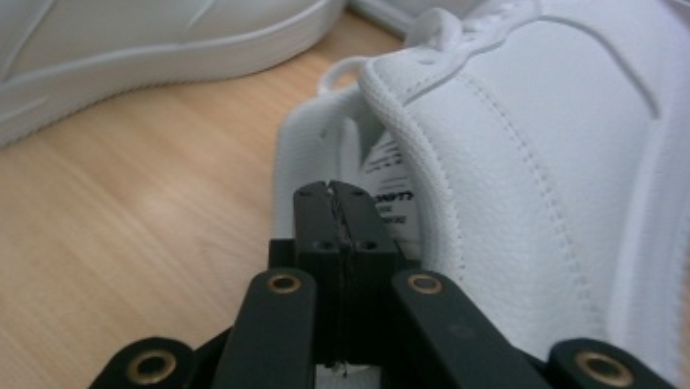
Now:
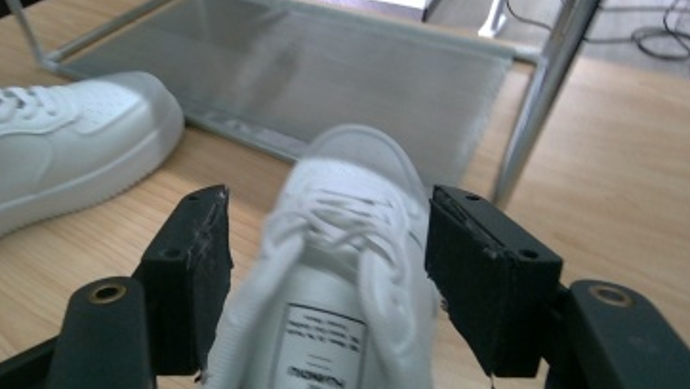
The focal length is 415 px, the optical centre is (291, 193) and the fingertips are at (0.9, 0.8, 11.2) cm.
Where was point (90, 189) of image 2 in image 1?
[240, 55]
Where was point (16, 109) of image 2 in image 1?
out of view
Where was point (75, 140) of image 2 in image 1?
out of view
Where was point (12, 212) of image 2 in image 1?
[148, 62]
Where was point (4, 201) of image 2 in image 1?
[146, 44]
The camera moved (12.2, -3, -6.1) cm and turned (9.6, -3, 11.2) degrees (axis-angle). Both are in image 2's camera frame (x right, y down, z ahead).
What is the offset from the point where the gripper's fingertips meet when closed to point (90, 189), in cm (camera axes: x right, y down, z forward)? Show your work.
In image 1: (240, 55)
Lens distortion: small
Without the rotation = (240, 55) rotated by (-9.6, 3, -11.2) degrees = (245, 139)
Shift in x = 245 - 90 = 155 px
Pixels from centre = 245 - 291 = -46 px
Depth = (focal length * move right - pixels from centre * move ahead) / shift = (415 * 12.2 - (-46) * (-6.1)) / 155 = (5063 - 280.6) / 155 = 4782.4 / 155 = 30.9 cm
Right of the camera = (x - centre x) * depth / focal length = (90 - 291) * 30.9 / 415 = -15.0 cm
Down from the camera = (y - centre y) * depth / focal length = (189 - 193) * 30.9 / 415 = -0.3 cm
From the fingertips = (right, down, depth) - fingertips = (-15.0, -0.3, 30.9) - (0.9, 0.8, 11.2) = (-15.9, -1.1, 19.7) cm
Between the fingers? no
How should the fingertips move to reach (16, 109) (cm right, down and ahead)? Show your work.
In image 1: out of view, so can't triangulate
Depth by eye: about 27.6 cm
Right of the camera: about -18.5 cm
Down from the camera: about -5.6 cm
From the fingertips = (right, down, depth) - fingertips = (-18.5, -5.6, 27.6) - (0.9, 0.8, 11.2) = (-19.4, -6.4, 16.4) cm
Between the fingers? no
